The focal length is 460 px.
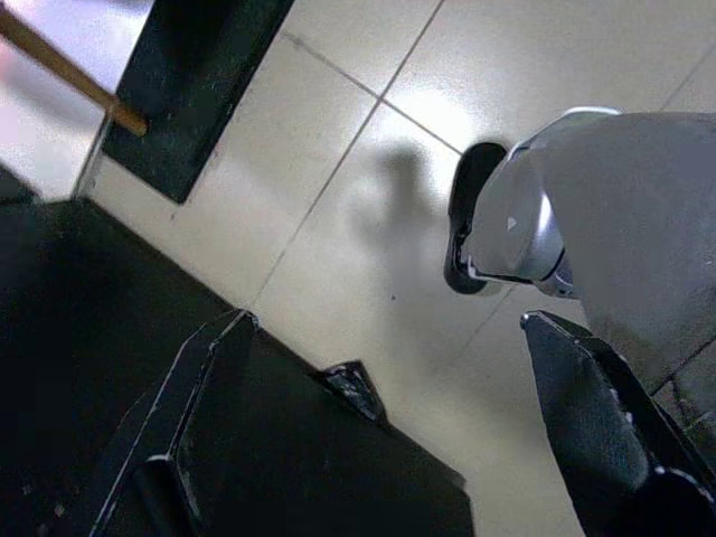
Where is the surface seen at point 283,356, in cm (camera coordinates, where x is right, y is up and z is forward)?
(-11.1, -12.6, 64.8)

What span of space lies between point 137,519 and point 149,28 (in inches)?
25.30

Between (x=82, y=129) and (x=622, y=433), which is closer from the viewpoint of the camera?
(x=622, y=433)

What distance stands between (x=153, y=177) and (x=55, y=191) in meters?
0.159

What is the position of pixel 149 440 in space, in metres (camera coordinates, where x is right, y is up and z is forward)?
(-0.031, -0.025, 0.067)

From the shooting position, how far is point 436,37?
1.768 ft

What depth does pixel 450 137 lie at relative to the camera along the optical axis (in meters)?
0.558

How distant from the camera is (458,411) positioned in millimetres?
632

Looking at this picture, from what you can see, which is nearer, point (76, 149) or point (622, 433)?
point (622, 433)

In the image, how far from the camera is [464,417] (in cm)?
63.3

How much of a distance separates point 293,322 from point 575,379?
0.573 metres

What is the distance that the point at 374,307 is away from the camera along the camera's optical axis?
61.9 cm

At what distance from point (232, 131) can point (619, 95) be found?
0.474 metres

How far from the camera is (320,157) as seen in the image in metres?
0.583

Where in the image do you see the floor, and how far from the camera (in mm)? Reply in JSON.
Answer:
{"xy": [369, 168], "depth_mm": 578}

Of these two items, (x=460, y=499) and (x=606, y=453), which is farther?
(x=460, y=499)

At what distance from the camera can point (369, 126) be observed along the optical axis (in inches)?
22.34

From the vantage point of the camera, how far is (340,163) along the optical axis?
58.5 cm
